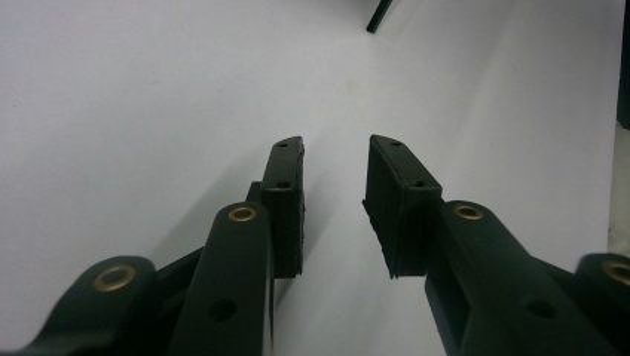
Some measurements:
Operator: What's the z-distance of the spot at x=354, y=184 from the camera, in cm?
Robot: 13.9 centimeters
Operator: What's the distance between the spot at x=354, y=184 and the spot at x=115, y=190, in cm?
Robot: 9.0 centimeters
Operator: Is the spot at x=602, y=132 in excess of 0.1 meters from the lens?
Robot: yes
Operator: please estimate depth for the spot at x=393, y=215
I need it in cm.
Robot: 8.3 centimeters
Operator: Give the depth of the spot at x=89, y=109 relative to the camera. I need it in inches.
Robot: 4.6 inches
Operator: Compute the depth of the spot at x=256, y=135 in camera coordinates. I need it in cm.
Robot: 13.3 centimeters
